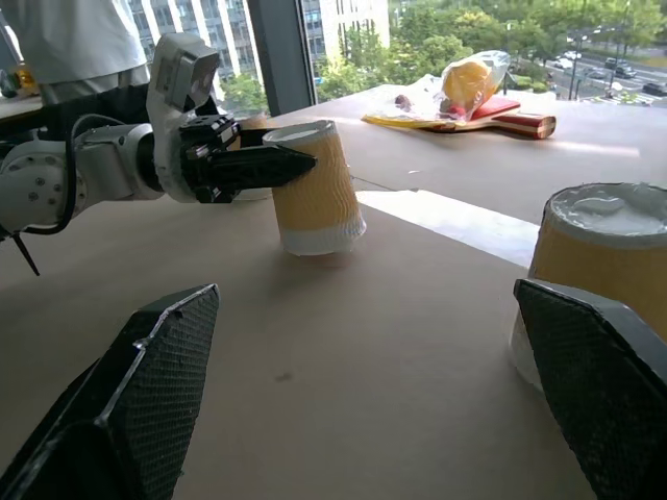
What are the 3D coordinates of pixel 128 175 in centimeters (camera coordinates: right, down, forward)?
(-15.9, -6.0, 32.8)

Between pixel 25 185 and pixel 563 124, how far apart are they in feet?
1.916

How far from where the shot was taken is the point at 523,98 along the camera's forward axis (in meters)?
0.626

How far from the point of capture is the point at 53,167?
306 mm

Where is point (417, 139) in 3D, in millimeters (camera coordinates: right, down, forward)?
(119, -148, 550)

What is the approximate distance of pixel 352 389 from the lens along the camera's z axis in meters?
0.209

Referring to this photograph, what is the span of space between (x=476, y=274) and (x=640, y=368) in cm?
21.7

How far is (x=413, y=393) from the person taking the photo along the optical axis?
0.661 feet

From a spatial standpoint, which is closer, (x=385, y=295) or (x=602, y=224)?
(x=602, y=224)

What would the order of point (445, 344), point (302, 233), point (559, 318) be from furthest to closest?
point (302, 233) → point (445, 344) → point (559, 318)

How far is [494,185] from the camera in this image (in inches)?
15.27

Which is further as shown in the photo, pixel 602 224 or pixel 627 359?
pixel 602 224

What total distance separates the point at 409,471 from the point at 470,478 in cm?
2.4

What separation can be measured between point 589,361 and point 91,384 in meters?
0.083

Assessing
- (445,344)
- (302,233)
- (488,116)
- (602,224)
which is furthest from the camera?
(488,116)

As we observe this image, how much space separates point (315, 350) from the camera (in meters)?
0.237

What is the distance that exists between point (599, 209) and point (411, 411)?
0.395ft

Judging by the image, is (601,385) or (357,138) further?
(357,138)

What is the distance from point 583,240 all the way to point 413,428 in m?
0.109

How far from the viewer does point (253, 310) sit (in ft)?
0.916

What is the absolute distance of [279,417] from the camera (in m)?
0.200

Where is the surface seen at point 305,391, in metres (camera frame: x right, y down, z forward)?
(-0.011, 0.072, 0.212)

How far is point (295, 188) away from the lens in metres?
0.298
